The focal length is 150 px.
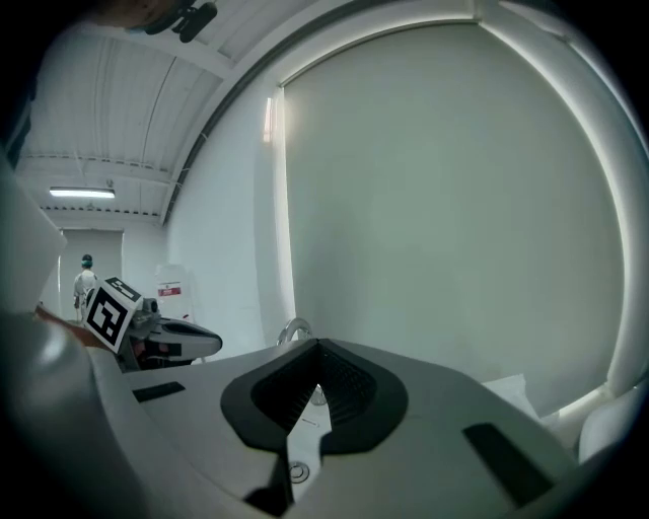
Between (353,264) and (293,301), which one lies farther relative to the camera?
(293,301)

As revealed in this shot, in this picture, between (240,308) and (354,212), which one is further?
(240,308)

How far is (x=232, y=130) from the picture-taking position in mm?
718

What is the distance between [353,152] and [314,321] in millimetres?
642

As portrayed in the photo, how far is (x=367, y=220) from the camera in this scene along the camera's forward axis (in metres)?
0.462

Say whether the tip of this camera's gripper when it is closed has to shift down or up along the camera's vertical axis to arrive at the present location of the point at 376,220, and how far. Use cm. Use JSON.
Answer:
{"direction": "up", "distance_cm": 18.1}

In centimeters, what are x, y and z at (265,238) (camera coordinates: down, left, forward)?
(-8.9, 22.1, 55.7)

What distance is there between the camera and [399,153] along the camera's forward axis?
0.403m

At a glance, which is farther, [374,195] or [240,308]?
[240,308]

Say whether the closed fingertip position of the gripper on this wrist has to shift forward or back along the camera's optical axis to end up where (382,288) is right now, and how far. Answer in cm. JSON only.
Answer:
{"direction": "forward", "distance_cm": 33.2}

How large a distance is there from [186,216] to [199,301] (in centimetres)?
83.8

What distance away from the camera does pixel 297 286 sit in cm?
60.0

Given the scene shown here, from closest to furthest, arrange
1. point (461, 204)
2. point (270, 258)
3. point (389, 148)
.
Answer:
point (461, 204) < point (389, 148) < point (270, 258)

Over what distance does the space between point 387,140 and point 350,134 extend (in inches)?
6.07

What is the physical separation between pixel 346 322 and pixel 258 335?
0.327 m

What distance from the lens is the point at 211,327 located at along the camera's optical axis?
773mm

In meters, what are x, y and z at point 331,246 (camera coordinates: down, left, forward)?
(-0.053, -0.026, 0.526)

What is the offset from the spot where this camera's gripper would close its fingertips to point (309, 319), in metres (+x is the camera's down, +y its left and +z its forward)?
(0.169, 0.046, 0.463)

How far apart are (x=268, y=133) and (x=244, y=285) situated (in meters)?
0.728

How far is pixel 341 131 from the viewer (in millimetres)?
502

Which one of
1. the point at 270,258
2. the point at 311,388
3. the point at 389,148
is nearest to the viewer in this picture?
the point at 311,388

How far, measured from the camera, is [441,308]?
35.2 centimetres

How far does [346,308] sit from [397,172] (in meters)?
0.466

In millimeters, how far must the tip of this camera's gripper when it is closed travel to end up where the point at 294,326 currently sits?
181

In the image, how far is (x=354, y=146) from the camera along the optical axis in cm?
47.8

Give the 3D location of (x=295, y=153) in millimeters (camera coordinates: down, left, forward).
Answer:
(-505, 130, 621)

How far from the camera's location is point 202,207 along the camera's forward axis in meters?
0.860
